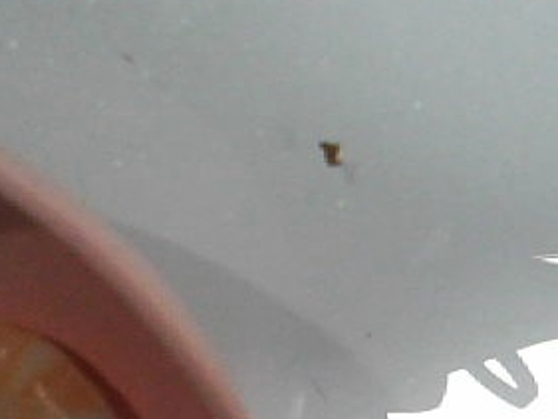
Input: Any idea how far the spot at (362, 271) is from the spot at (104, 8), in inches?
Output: Approximately 2 in
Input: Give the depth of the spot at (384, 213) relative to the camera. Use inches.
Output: Approximately 6 in
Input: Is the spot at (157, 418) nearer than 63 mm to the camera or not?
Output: No
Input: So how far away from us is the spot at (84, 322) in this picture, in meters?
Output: Approximately 0.15 m
